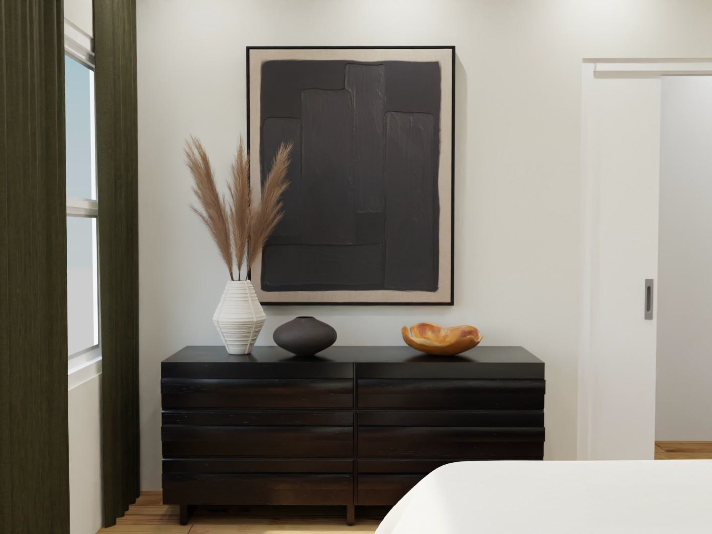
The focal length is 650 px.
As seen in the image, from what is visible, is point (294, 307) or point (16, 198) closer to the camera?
point (16, 198)

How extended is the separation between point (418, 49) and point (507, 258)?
1.12 meters

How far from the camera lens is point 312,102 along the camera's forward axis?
10.6ft

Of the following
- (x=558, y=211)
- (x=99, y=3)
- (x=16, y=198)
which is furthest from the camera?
(x=558, y=211)

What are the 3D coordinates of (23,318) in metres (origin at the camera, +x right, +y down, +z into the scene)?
(-1.04, 0.16, 2.06)

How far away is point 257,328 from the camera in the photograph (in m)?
3.05

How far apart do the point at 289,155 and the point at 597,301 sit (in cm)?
172

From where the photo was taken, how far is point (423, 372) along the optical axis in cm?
289

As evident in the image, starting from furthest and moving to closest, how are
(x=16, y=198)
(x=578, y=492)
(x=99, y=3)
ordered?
(x=99, y=3) > (x=16, y=198) > (x=578, y=492)

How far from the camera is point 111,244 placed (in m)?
2.90

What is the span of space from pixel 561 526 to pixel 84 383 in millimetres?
2063

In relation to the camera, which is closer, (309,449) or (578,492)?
(578,492)

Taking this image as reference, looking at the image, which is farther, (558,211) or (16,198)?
(558,211)

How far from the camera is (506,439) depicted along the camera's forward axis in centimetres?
289

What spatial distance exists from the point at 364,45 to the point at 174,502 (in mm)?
2324

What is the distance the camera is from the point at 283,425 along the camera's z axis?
2885 mm

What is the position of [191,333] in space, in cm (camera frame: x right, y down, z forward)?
(-84, 34, 332)

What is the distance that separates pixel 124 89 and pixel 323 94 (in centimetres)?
93

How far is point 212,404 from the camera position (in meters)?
2.87

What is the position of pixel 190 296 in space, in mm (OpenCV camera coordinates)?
(-836, 149, 3312)

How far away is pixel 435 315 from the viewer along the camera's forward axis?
3.30 metres

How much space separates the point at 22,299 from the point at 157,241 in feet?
4.17

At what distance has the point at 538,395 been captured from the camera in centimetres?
289
